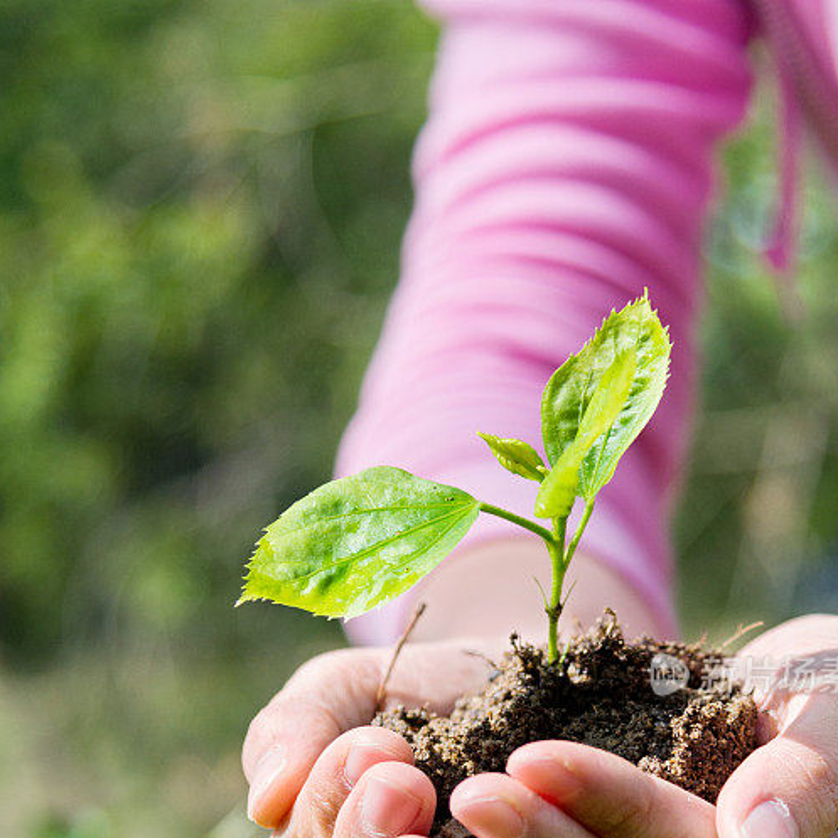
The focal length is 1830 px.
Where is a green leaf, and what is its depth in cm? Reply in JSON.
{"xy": [358, 542], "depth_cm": 46.5}
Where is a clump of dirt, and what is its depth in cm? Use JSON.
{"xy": [587, 712], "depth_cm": 51.2}
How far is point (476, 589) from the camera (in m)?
0.667
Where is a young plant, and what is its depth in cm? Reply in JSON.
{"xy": [434, 518], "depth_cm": 46.8}
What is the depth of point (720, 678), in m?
0.516
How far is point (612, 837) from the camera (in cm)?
45.2
